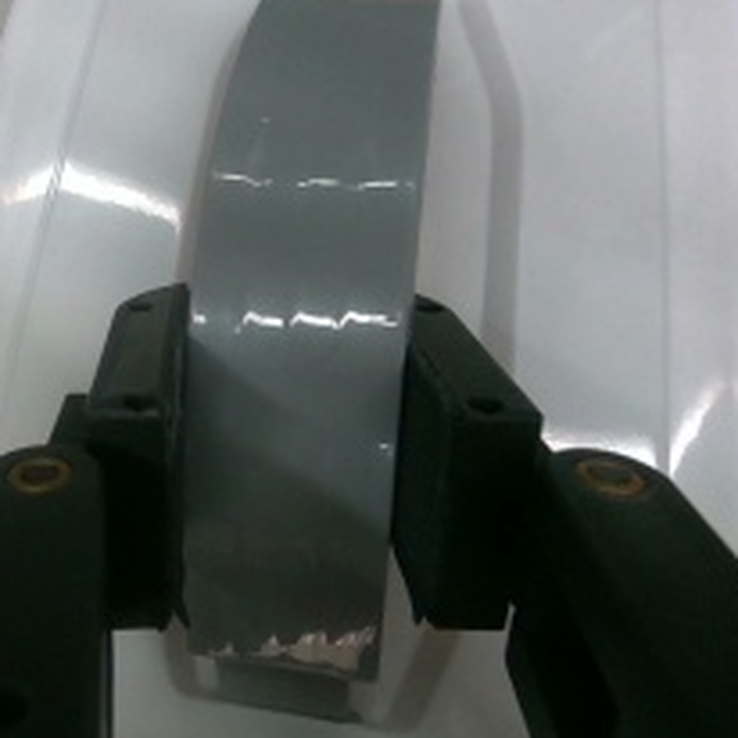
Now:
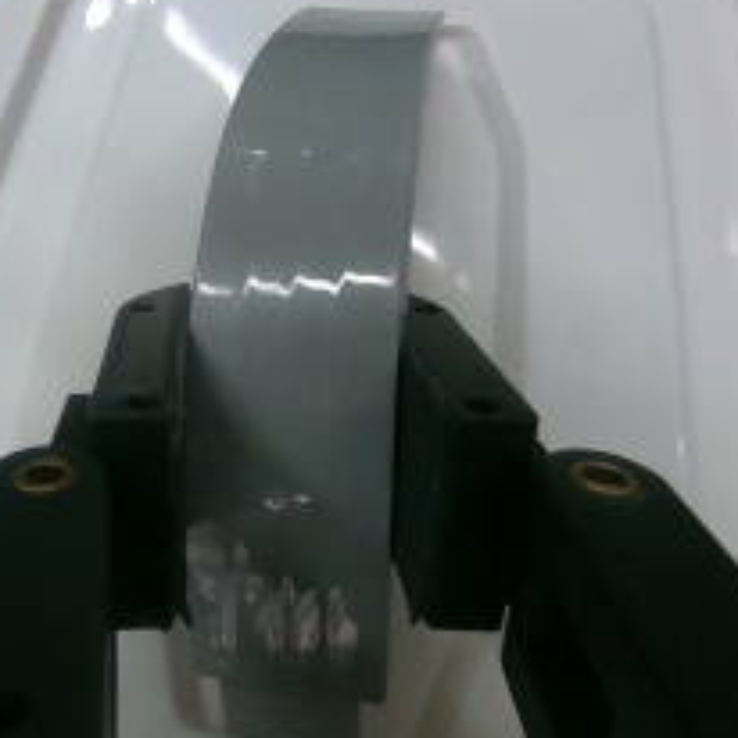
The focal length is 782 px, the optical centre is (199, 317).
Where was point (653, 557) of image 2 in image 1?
on the gripper
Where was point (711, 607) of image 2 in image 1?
on the gripper
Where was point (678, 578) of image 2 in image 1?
on the gripper
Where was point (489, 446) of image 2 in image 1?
on the gripper
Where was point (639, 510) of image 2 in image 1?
on the gripper
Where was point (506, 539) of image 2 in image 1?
on the gripper
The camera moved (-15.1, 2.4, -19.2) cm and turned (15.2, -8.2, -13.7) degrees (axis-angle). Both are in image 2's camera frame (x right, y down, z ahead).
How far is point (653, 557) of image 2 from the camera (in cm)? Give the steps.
Same point in image 1: it moves with the camera, so can't triangulate
Estimated depth ~ 5.9 cm
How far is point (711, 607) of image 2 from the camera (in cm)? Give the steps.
Same point in image 1: it moves with the camera, so can't triangulate
Estimated depth ~ 5.4 cm
